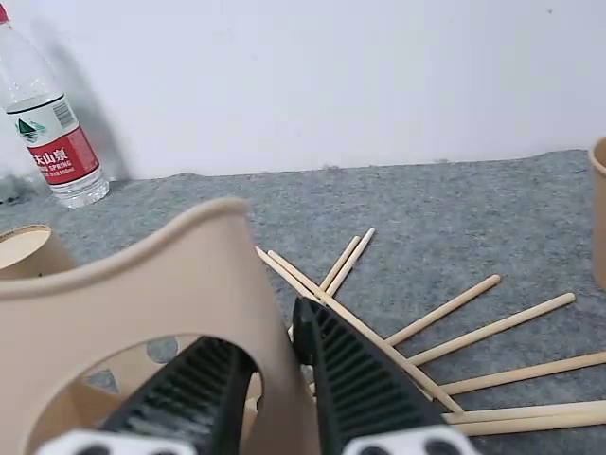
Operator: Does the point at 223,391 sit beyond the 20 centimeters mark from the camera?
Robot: nope
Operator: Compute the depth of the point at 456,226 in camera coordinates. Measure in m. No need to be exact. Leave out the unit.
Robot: 0.37
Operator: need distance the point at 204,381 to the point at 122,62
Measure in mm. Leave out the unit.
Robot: 505
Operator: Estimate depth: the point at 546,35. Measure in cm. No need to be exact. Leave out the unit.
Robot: 40
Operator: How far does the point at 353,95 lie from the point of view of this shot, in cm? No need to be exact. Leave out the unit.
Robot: 48
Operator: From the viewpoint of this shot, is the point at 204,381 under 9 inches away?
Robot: yep
